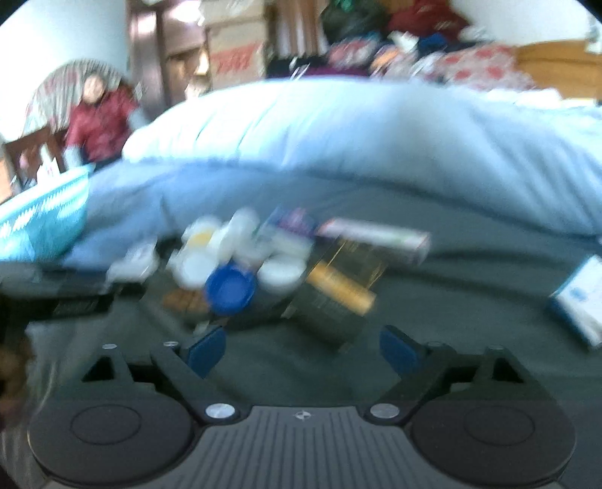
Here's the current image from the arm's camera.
Is pixel (474, 386) nearer the camera than the point seen at (339, 297), or is it the reverse?
Answer: Pixel (474, 386).
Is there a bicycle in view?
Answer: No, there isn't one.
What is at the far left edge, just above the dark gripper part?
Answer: It is a light-blue basket or container.
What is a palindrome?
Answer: A palindrome is a word or phrase that reads the same forwards and backwards.
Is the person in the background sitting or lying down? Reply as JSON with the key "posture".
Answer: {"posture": "sitting"}
